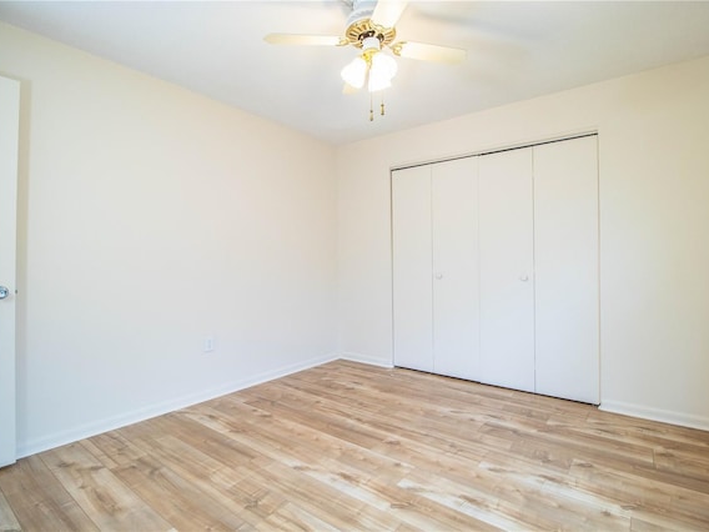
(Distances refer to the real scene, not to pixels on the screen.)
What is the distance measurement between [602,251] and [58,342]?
3673 millimetres

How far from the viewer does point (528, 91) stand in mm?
2782

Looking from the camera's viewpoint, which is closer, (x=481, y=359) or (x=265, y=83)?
(x=265, y=83)

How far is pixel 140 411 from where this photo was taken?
2.54 meters

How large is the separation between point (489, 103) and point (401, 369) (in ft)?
8.62

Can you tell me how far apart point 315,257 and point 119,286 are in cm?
190

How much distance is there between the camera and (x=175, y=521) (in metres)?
1.53

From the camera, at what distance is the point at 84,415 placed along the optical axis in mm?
2293

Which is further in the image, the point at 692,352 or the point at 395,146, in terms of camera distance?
the point at 395,146

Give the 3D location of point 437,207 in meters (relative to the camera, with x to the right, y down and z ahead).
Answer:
(0.81, -0.57, 3.50)

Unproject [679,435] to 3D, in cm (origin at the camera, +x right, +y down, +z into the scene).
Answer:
(202, 105, 220)

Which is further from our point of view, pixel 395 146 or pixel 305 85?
pixel 395 146

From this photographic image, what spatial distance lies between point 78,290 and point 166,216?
0.74 meters

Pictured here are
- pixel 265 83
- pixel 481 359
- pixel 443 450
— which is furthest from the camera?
pixel 481 359

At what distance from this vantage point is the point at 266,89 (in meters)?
2.75

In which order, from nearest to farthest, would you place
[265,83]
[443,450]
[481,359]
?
1. [443,450]
2. [265,83]
3. [481,359]

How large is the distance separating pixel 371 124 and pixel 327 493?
304cm

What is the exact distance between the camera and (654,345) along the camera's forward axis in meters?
2.43

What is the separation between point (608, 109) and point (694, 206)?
89cm

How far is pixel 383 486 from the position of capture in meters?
1.74

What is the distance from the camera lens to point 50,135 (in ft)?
7.14

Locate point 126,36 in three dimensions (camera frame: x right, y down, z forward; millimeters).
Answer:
(-1337, -1347, 2139)

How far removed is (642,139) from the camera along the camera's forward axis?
2.47 m
